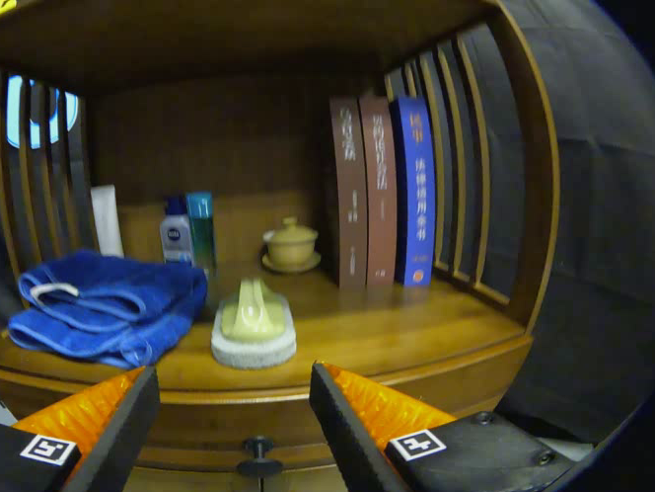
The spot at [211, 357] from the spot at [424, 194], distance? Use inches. 12.3 inches
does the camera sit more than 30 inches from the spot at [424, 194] No
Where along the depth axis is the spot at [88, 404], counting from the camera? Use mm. 79 millimeters
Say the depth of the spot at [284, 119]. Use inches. 19.4 inches
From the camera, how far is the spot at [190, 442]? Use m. 0.193 meters
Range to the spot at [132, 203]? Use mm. 461 millimeters
